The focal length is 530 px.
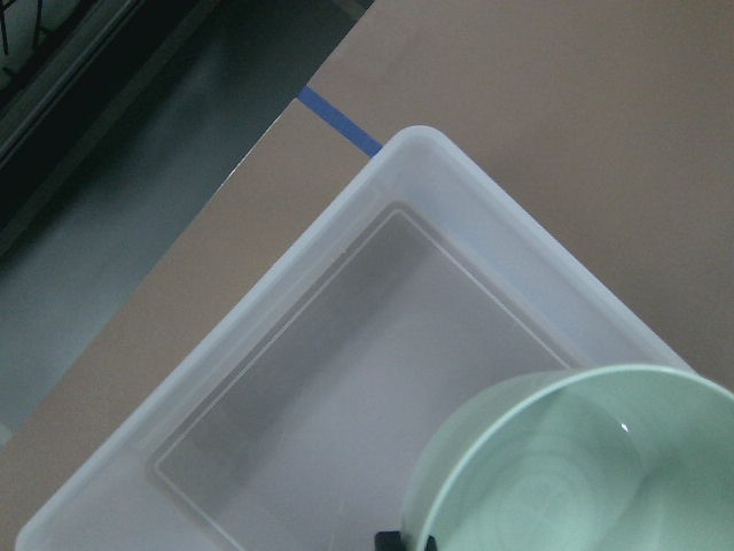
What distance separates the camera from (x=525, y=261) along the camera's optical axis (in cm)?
25.9

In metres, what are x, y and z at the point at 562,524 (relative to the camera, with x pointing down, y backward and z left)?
(0.099, -0.215, -0.079)

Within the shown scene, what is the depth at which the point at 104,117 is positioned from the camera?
3.455ft

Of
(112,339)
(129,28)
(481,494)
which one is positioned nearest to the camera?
(481,494)

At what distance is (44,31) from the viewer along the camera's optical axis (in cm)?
92.8

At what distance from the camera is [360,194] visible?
0.754 feet

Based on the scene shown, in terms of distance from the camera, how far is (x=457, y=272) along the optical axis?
319mm

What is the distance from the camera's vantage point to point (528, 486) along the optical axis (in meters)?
0.217

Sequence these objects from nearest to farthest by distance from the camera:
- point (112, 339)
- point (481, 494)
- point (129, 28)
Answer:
point (481, 494) → point (112, 339) → point (129, 28)

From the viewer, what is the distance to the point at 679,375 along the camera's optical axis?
0.610ft

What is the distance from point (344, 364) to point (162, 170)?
2.867 ft

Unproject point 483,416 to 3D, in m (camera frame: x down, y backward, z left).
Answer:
(0.047, -0.182, -0.040)

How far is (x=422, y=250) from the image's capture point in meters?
0.318

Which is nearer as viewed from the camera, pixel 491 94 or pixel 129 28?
pixel 491 94

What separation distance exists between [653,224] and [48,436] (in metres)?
0.381

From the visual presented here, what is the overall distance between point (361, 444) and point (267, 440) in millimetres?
55

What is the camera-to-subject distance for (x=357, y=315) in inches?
12.42

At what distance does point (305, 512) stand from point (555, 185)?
0.801 feet

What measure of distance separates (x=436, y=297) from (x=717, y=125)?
20.5 centimetres

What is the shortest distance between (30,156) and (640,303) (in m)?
1.092

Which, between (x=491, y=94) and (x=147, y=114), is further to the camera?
(x=147, y=114)

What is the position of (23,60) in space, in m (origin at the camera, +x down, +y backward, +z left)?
(-0.384, -0.931, 0.604)
